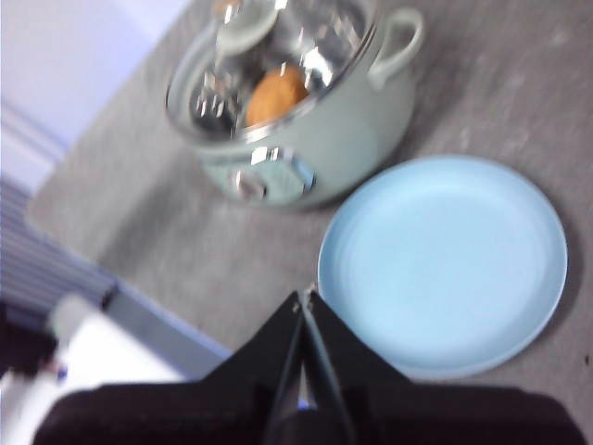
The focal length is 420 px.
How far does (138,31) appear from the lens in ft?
3.959

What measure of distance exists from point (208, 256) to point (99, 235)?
8.78 inches

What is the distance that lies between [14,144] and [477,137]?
1.401 meters

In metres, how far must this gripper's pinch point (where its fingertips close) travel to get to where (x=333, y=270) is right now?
0.268

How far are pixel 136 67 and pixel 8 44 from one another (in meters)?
0.533

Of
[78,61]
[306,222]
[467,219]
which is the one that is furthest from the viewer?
[78,61]

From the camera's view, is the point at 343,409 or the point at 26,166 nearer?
the point at 343,409

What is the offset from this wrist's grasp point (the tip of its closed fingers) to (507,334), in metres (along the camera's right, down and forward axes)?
(0.150, 0.058, 0.176)

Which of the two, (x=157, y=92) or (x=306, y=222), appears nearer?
(x=306, y=222)

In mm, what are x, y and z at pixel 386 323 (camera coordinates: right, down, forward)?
(71, 87, 357)

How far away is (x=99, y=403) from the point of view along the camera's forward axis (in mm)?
54

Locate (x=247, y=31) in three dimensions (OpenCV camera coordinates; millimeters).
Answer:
(-61, -206, 455)

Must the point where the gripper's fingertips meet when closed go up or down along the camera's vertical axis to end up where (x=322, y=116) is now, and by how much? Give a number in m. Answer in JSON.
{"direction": "up", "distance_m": 0.115}

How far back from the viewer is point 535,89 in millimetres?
411

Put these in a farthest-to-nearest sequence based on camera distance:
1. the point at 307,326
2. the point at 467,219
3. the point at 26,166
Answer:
the point at 26,166 → the point at 467,219 → the point at 307,326

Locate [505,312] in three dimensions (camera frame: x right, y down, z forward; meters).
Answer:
(0.154, 0.070, 0.320)

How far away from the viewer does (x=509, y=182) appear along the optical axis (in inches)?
14.07

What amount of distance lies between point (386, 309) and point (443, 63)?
29.8 cm

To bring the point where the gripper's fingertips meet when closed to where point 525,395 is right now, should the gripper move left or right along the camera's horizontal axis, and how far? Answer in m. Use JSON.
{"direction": "right", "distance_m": 0.031}

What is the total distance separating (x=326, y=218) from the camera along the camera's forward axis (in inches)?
17.70

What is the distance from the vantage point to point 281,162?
0.369 m

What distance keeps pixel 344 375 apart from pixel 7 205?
1589 millimetres

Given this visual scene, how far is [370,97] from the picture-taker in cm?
37.0

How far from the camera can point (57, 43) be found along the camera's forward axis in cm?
116.3

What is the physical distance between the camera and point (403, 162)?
0.440 m

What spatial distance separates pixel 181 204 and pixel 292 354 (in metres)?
0.506
